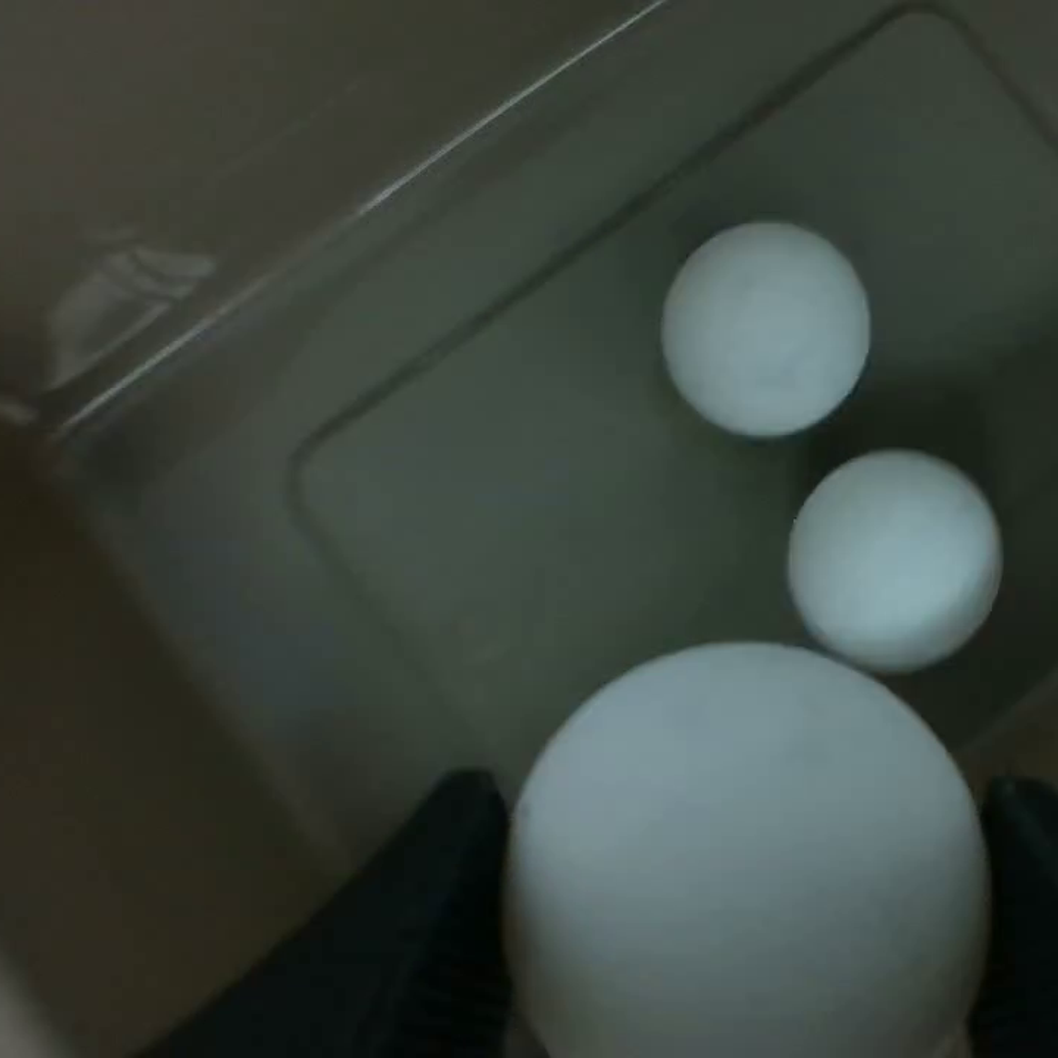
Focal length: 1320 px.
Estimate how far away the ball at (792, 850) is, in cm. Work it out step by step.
Physical size ≈ 3.5 cm
Edges: (509, 850), (983, 850)
Size in pixels = 983 - 509 = 474 px
Depth = focal length × physical size / size in pixels = 1320 × 3.5 / 474 = 9.7 cm
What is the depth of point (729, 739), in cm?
9.4
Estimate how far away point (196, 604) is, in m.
0.25
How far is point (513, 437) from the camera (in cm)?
26.4
